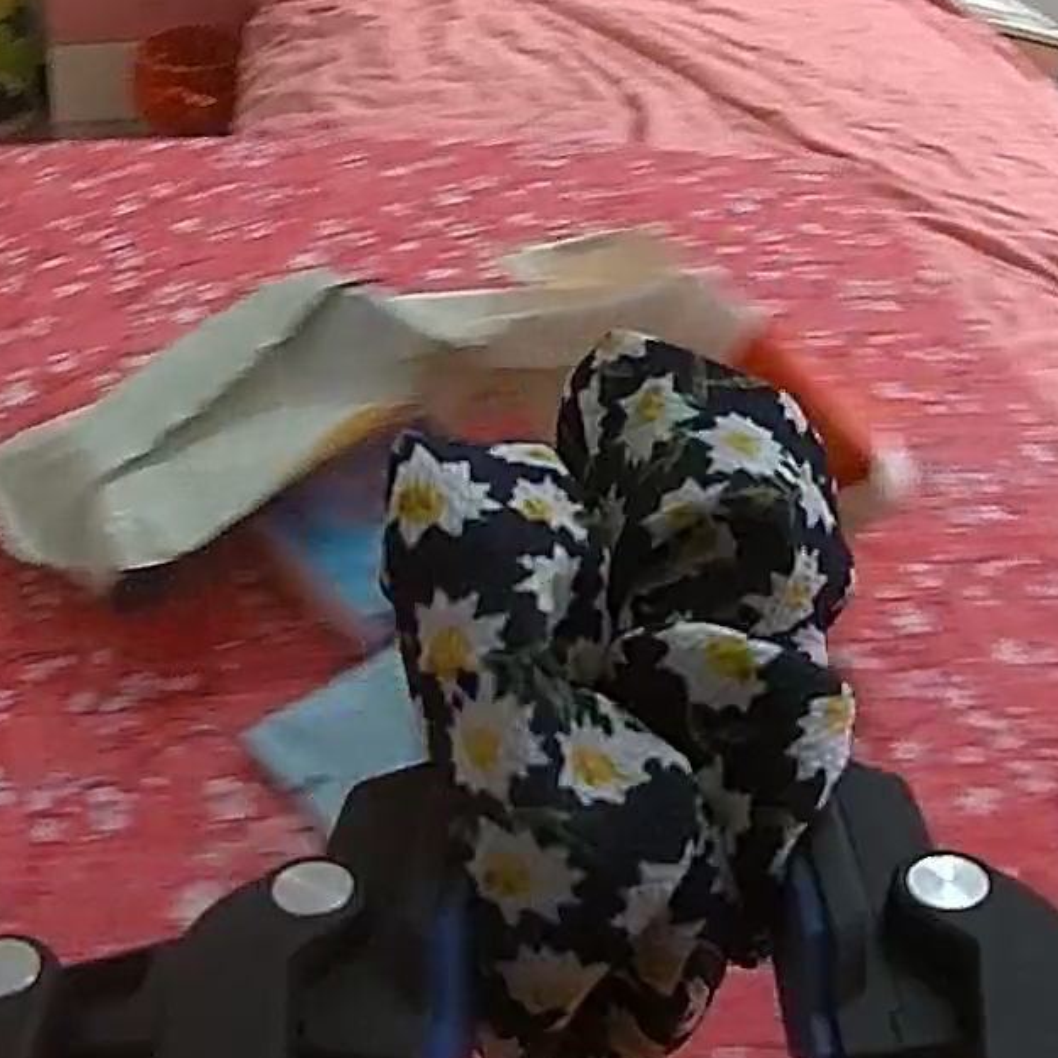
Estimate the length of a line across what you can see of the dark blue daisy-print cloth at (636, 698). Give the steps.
Physical size ≈ 3.5 cm
Endpoints: (429, 741), (829, 660)
Apparent size = √((829 − 429)² + (741 − 660)²) = 408 px
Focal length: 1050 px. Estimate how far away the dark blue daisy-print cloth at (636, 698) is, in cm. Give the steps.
Depth = focal length × physical size / apparent size = 1050 × 3.5 / 408 = 9.0 cm
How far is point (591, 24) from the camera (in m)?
1.482
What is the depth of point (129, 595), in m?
0.253
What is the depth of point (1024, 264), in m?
1.139
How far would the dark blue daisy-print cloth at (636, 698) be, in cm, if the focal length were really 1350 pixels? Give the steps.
Depth = focal length × physical size / apparent size = 1350 × 3.5 / 408 = 11.6 cm
